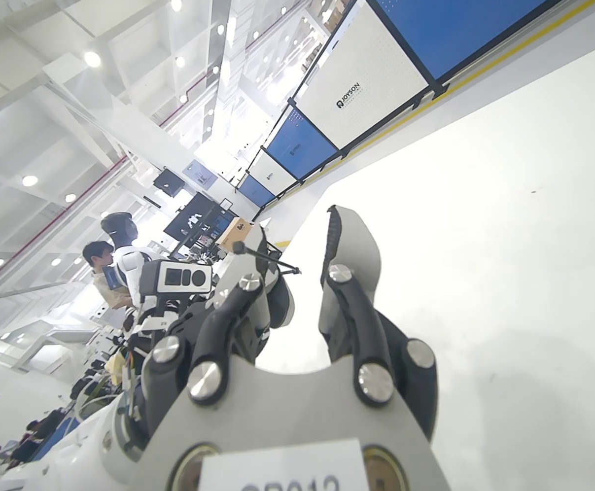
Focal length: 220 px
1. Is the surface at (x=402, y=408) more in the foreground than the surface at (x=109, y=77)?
yes
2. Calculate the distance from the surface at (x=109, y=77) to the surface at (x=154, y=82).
I'd say 2.7 ft.
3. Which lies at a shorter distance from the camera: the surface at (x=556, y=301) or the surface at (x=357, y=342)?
The surface at (x=357, y=342) is closer.
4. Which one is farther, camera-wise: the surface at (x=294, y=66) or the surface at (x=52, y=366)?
The surface at (x=294, y=66) is further.
